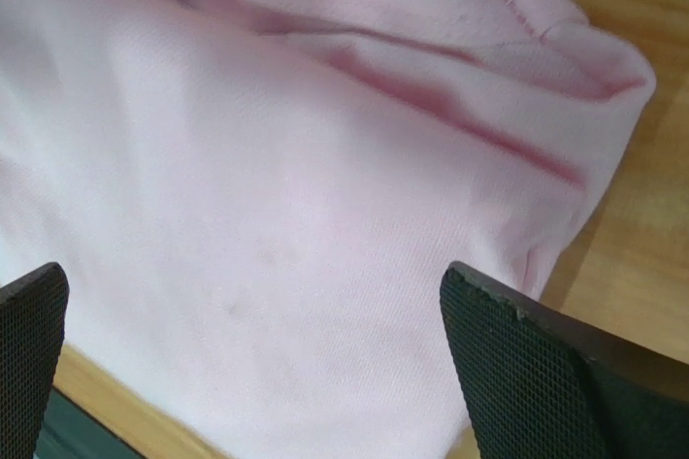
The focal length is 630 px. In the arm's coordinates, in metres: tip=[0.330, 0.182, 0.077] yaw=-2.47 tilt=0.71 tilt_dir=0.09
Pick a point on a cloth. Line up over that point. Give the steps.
Cloth: pixel (282, 132)
Going straight down, the gripper lands at: (342, 196)
Gap right in the image ~ -0.020 m
Gap up in the image ~ 0.016 m
Image right, in the arm's axes = (cos(yaw), sin(yaw)) = (cos(-2.47), sin(-2.47)) = (-0.783, -0.622)
Image up, in the arm's axes = (-sin(yaw), cos(yaw)) = (0.622, -0.783)
Move = gap right * image right + gap up * image up = -0.020 * (-0.783, -0.622) + 0.016 * (0.622, -0.783) = (0.026, 0.000) m
New position = tip + move = (0.330, 0.182) + (0.026, 0.000) = (0.356, 0.182) m
Length of the move = sqrt(0.026**2 + 0.000**2) = 0.026 m
Lined up already (within 0.02 m)? 0.026 >= 0.02, so no
